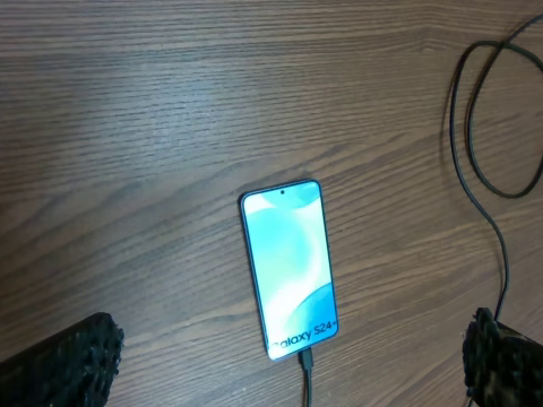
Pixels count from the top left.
Operator: fingertips—the phone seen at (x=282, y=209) distance?
Robot: The gap between the jaw tips and the phone is about 22.4 centimetres.
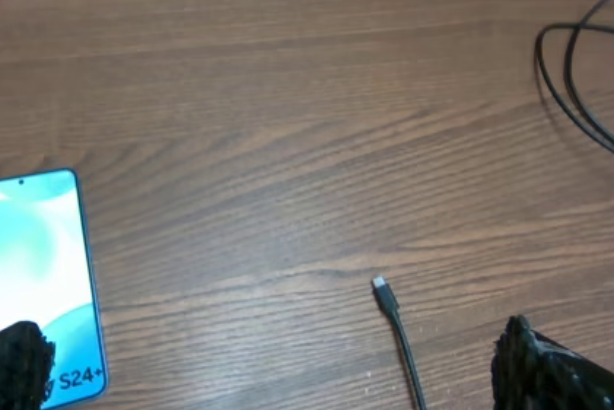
Operator: fingertips—the phone distance?
Robot: The gap between the jaw tips and the phone is about 27.3 centimetres.
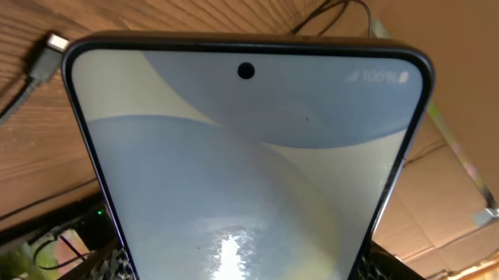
Operator: fingertips—the phone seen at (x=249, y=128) distance?
Robot: The gap between the jaw tips and the phone is about 5.2 centimetres.
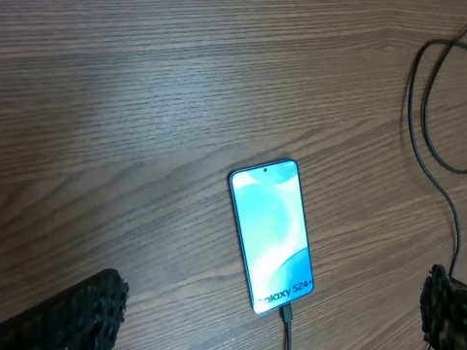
Operator: fingertips—the phone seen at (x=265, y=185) distance?
Robot: The gap between the jaw tips and the phone is about 22.5 centimetres.
